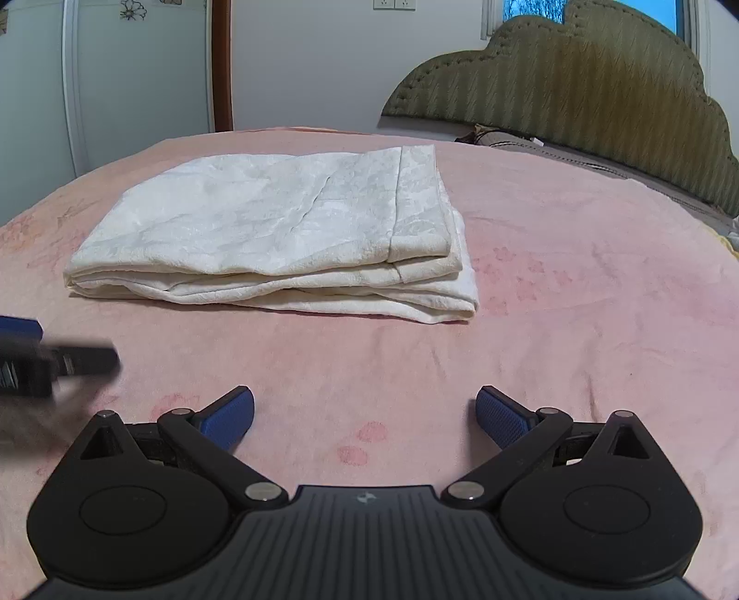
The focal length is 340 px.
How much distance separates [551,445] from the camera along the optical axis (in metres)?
0.07

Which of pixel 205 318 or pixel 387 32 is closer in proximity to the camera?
pixel 205 318

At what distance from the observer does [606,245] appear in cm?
28.2

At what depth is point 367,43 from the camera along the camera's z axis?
1.09 m

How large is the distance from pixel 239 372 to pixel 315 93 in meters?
1.44

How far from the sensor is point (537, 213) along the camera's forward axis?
0.33 metres

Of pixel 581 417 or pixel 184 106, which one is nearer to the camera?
pixel 581 417

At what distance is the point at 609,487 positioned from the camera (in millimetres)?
49

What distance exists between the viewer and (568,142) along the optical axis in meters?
1.29

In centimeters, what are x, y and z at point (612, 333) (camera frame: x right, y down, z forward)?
(15.2, 1.3, 18.0)

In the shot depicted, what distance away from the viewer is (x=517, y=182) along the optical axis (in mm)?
406

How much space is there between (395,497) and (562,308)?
7.51 inches

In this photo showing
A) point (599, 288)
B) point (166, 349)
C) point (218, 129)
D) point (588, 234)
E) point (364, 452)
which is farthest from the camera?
point (218, 129)

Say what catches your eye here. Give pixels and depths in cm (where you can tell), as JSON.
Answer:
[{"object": "olive padded headboard", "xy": [577, 88], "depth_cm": 112.0}, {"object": "white wardrobe", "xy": [116, 79]}, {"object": "pillow", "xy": [522, 143], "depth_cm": 99.6}, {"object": "pink flowered bedspread", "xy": [577, 323], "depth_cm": 18.7}]

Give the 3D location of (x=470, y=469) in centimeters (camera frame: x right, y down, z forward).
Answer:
(3.7, 5.9, 11.8)

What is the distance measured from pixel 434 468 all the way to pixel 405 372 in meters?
0.05

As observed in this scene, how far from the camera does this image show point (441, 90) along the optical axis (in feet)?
3.90

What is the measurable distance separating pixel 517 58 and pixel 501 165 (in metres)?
1.14
